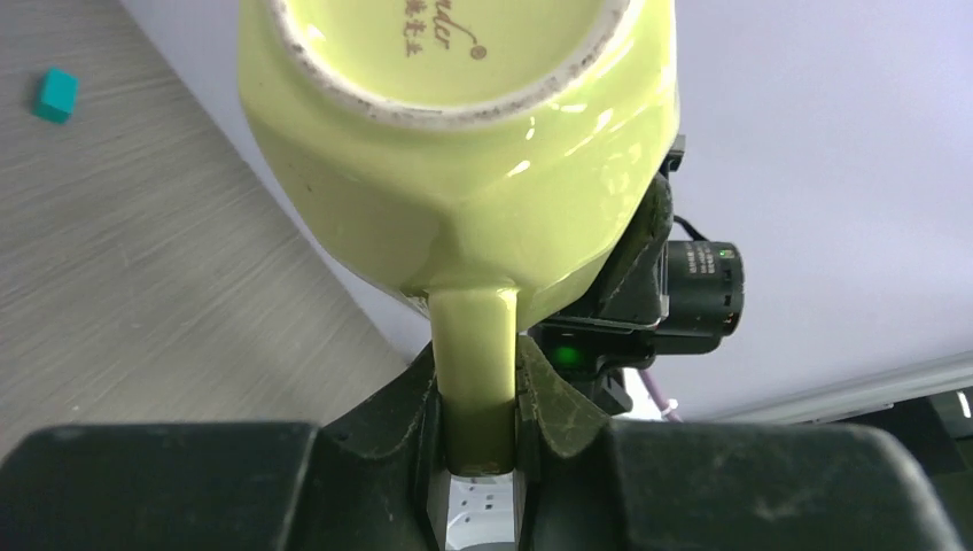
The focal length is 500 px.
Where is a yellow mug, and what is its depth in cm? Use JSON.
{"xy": [464, 121], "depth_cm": 6.7}
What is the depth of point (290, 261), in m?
0.72
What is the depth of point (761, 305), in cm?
69.2
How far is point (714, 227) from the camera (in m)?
0.66
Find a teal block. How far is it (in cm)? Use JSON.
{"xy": [59, 85], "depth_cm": 51.9}
